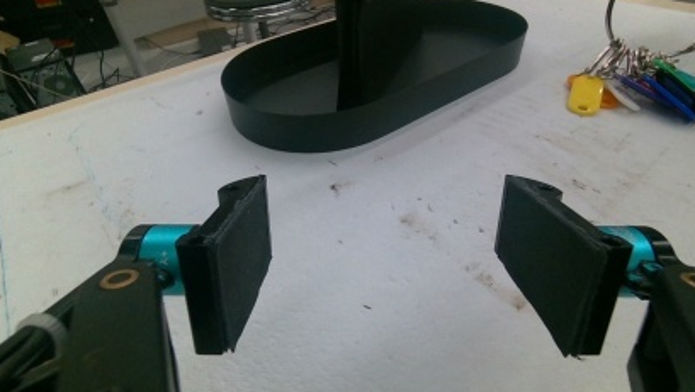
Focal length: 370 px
How far does the camera sit from the tray near (332, 129)? -> About 24.2 centimetres.
From where this photo was taken, how far away is the keys near (638, 73)? -> That's 27.5 centimetres.
The spot at pixel (327, 34) is how far from the camera? -> 36.3 centimetres, roughly.
Give the depth of the spot at pixel (221, 279) relative to the camera. -> It's roughly 7.6 centimetres from the lens.
